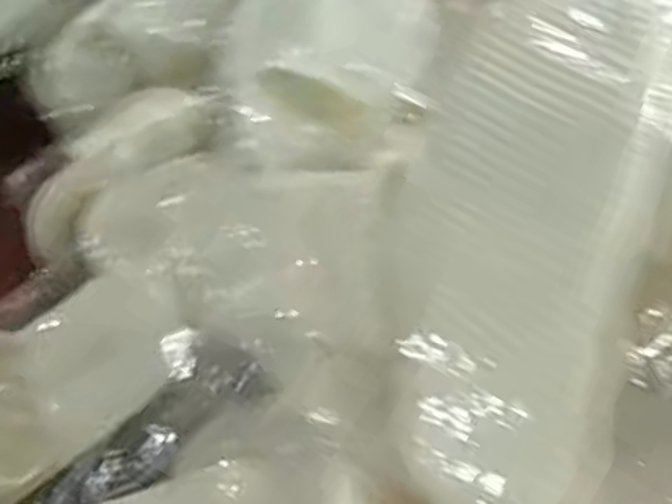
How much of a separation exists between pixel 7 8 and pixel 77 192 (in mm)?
188

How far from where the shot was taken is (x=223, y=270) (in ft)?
1.690

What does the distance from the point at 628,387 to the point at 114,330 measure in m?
0.254

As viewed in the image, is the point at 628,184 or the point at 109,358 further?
the point at 109,358

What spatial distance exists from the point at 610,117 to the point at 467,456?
5.98 inches

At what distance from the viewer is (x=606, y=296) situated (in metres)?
0.394

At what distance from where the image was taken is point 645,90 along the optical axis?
0.394 metres

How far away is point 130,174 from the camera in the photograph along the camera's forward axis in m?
0.555

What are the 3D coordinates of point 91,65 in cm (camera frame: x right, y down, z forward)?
(-15.4, -11.7, 59.6)

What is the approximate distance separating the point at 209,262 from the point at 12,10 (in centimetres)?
26.8

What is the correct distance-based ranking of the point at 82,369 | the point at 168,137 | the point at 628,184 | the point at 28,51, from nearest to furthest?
the point at 628,184
the point at 82,369
the point at 168,137
the point at 28,51

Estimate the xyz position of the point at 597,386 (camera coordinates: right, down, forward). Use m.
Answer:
(0.105, 0.054, 0.385)

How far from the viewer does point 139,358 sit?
19.62 inches

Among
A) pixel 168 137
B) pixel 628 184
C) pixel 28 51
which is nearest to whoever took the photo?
pixel 628 184

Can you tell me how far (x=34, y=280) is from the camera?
0.545 meters

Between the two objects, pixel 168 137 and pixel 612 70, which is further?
pixel 168 137

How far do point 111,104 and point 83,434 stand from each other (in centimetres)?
20.9

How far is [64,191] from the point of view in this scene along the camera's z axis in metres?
0.539

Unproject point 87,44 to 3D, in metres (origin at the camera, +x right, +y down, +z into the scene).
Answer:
(-0.155, -0.129, 0.589)

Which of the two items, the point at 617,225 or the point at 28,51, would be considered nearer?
the point at 617,225

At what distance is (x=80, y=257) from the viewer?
54.1 centimetres

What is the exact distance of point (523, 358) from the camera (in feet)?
1.329
